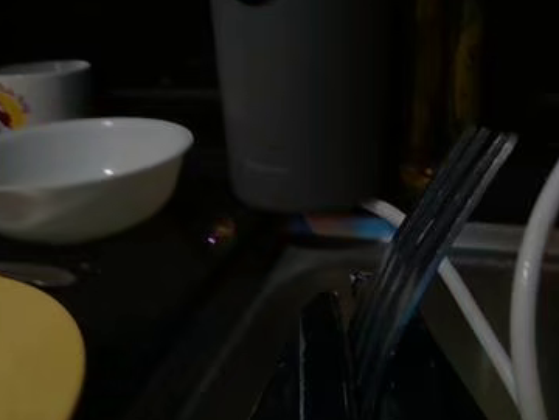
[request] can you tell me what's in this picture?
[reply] it's a dimly lit kitchen-like scene with dishes on a dark surface at the left, a tall container at the back, and a fork sticking up in front.
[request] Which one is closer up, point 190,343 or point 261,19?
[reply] Point 190,343
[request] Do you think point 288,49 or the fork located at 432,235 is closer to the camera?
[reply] The fork located at 432,235
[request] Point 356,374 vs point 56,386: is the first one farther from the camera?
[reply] No
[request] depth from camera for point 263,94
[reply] 39.5 cm
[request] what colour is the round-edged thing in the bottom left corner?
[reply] yellow
